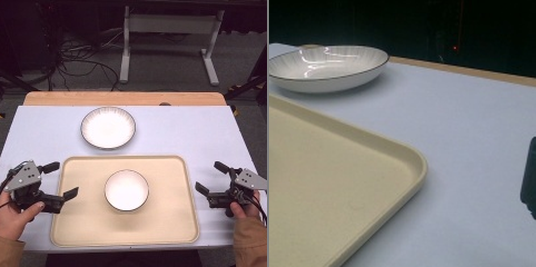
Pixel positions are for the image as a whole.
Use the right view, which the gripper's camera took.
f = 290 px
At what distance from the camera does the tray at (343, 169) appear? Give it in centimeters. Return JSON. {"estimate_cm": 21.8}
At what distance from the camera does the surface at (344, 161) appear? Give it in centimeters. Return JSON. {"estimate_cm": 22.8}
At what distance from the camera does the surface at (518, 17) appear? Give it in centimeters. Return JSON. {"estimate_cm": 137.4}
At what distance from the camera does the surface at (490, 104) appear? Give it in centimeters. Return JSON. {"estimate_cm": 33.8}
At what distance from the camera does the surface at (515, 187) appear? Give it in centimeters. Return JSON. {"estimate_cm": 21.2}
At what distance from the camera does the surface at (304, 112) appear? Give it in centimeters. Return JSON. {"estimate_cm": 28.7}
